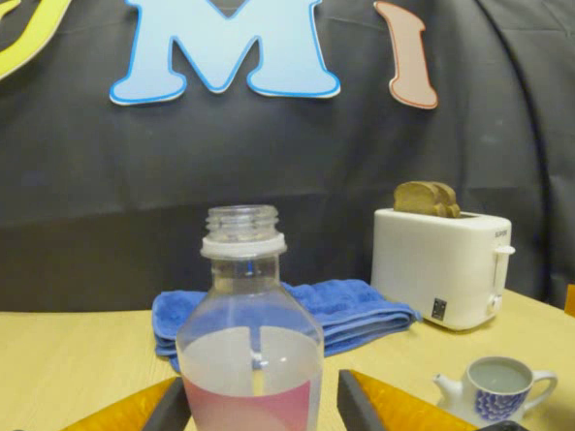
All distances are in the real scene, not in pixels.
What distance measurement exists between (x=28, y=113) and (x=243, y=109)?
36.2 cm

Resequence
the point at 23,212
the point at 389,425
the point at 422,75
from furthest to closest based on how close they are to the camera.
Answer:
the point at 422,75 > the point at 23,212 > the point at 389,425

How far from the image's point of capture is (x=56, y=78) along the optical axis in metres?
0.358

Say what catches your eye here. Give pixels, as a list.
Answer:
- clear plastic water bottle (249,376)

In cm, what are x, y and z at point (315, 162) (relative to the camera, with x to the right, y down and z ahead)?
(4.6, -9.7, 48.8)

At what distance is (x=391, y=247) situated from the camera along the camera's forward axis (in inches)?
18.14

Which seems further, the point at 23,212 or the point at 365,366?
the point at 23,212

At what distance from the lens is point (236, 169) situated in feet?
1.487

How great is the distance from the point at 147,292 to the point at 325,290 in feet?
0.930

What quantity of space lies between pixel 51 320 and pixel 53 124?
366 millimetres

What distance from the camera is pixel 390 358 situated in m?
0.316

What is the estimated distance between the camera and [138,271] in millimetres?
428

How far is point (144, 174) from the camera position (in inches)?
16.40

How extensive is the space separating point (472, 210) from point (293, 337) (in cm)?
66.1

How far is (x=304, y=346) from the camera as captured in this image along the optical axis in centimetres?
10.7

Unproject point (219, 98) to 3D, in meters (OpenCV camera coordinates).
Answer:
(-0.099, -0.208, 0.438)

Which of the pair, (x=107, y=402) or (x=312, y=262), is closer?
(x=107, y=402)

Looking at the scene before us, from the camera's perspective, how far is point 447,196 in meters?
0.416
